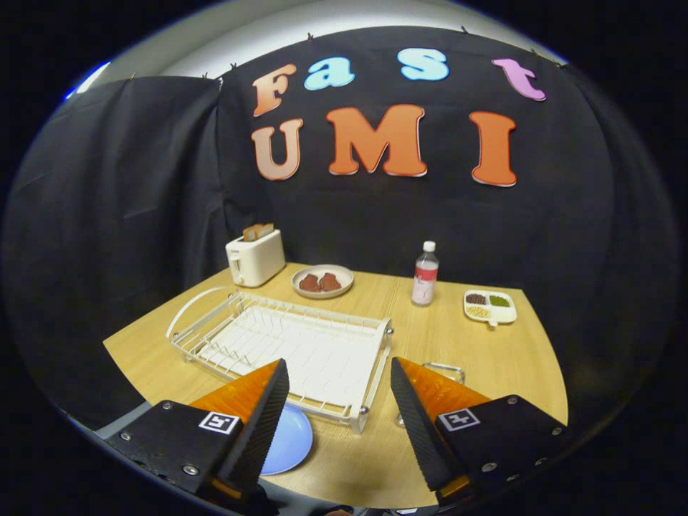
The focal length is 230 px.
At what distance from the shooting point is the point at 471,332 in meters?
0.456

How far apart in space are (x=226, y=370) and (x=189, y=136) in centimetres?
113.4

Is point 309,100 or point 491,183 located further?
point 309,100

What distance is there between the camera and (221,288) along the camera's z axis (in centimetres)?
70.9

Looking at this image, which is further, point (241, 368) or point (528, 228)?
point (528, 228)

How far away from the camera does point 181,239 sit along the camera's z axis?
92.7 cm

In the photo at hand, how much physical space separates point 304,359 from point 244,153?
1.004 metres

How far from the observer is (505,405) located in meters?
0.059

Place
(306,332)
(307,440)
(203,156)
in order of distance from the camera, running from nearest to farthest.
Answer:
(307,440), (306,332), (203,156)

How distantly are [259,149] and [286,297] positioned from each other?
0.730 m

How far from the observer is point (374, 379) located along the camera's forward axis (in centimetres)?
36.1

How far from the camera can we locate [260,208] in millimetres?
996

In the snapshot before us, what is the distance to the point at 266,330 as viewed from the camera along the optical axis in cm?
50.2

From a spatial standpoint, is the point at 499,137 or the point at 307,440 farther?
the point at 499,137

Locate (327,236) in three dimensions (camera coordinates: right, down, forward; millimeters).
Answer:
(-64, -97, 899)

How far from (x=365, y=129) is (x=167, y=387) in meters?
0.979

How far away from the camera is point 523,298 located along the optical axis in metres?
0.557

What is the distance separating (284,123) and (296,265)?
26.43 inches

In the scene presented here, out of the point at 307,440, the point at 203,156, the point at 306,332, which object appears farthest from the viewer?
the point at 203,156

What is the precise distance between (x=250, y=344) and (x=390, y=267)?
562mm

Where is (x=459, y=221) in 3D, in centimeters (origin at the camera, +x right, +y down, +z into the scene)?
(36.5, -13.5, 67.7)

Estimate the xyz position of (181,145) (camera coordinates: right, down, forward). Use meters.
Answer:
(-0.750, -0.621, 0.776)

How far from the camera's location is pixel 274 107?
30.06 inches
